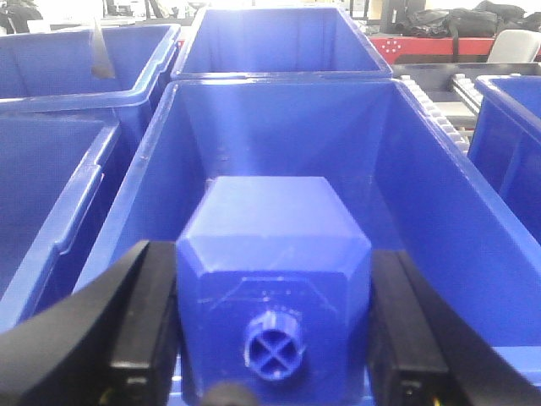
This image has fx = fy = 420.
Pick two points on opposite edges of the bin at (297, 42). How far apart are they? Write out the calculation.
True size: about 34.0 cm
Opposite edges: (184, 44), (369, 42)
Apparent size = sqrt((369 - 184)^2 + (44 - 42)^2) = 185 px
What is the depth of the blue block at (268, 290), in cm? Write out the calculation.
True size: about 3.9 cm
Opposite edges: (179, 290), (368, 290)
Apparent size = 368 - 179 = 189 px
Depth = focal length * true size / apparent size = 420 * 3.9 / 189 = 8.7 cm
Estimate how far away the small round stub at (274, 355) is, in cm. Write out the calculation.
True size: about 1.4 cm
Opposite edges: (274, 311), (274, 381)
Apparent size = 381 - 311 = 70 px
Depth = focal length * true size / apparent size = 420 * 1.4 / 70 = 8.4 cm
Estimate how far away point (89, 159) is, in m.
0.45
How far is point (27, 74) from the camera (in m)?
0.82
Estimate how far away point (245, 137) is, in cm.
66.1
